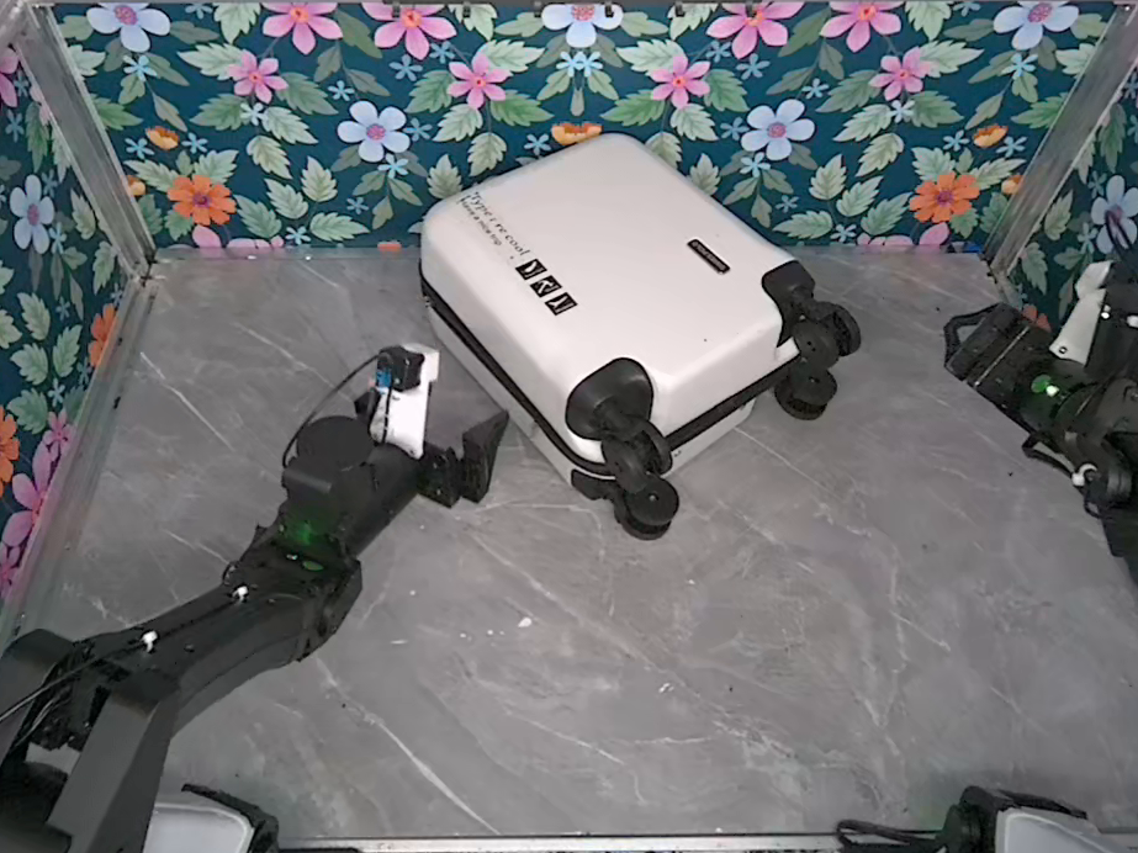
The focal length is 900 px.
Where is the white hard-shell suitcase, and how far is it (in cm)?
(610, 293), 90.1 cm
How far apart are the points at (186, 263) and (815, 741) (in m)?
0.96
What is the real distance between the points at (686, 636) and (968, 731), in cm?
26.7
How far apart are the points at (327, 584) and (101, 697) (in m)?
0.20
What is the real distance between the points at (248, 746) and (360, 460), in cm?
35.5
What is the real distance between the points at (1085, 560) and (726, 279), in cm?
48.3
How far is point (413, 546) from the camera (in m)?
0.96
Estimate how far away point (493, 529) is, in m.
0.96
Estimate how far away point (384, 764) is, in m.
0.82
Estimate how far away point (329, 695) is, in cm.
86.0
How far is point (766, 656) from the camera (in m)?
0.89
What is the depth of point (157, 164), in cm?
115.0
